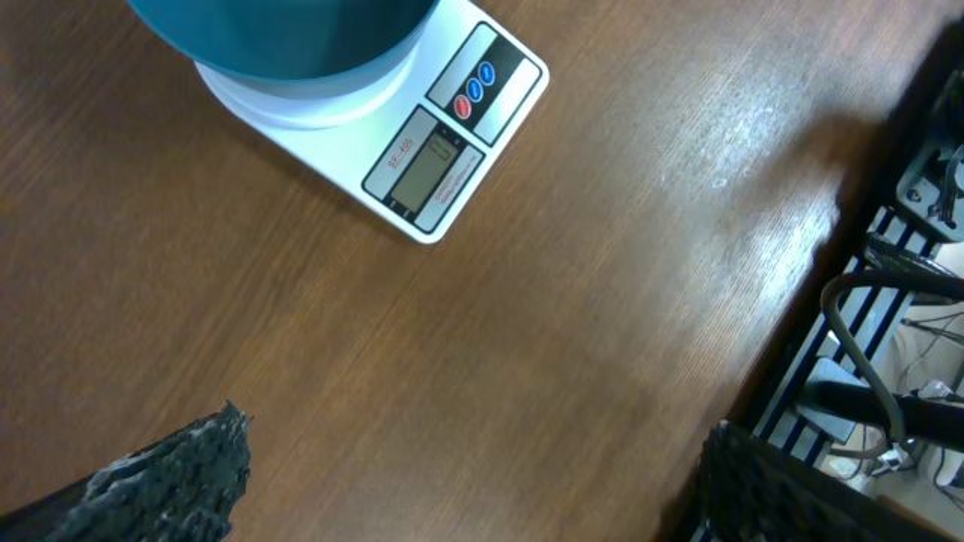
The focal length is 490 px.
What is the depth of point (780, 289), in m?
0.376
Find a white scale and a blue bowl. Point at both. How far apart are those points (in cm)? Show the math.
White scale: pixel (402, 140), depth ≈ 31.8 cm
Blue bowl: pixel (276, 42), depth ≈ 29.2 cm
Gap across the image ≈ 8.9 cm
Depth gap = 31.8 - 29.2 = 2.6 cm
Straight-line distance = √(gap across the image² + depth gap²) = √(8.9² + 2.6²) = 9.3 cm
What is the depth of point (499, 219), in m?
0.347
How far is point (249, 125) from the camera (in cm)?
32.6
